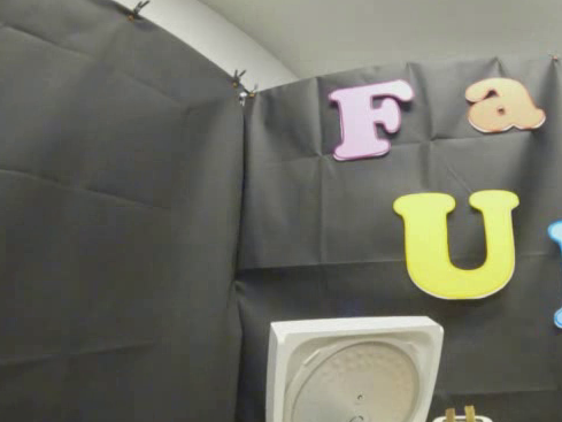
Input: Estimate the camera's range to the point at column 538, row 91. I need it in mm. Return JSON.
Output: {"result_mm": 962}
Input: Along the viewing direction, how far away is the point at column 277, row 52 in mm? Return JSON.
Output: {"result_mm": 3051}
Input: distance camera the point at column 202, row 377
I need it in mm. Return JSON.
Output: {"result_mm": 941}
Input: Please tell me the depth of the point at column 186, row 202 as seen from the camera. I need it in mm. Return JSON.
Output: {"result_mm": 1094}
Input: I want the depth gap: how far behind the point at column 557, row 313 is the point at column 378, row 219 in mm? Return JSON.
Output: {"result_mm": 349}
